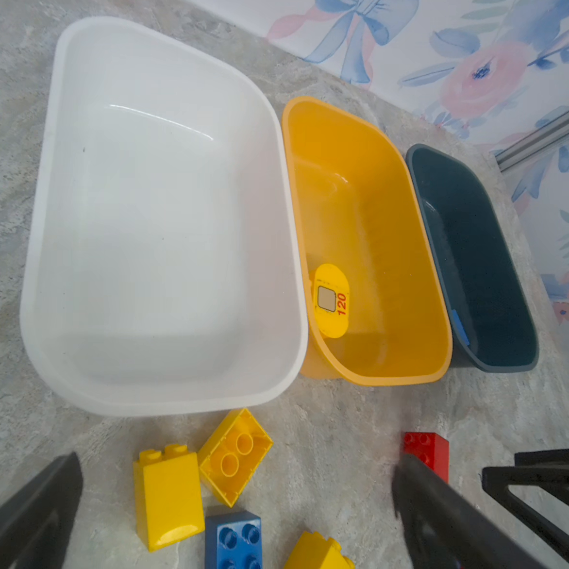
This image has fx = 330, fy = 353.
- Answer down or up: on screen, which way is the white tub @ (x=164, y=303) from the yellow lego @ (x=167, y=491)?
- up
- if the gripper shifts left, is it moving toward the white tub @ (x=164, y=303)?
- yes
- would the gripper's fingertips end up beyond the yellow lego @ (x=167, y=491) after going 1 inch forward?
- no
- OK, so which way does the yellow lego @ (x=167, y=491) need to be slid to line up with the gripper, left or right in this view?
- right
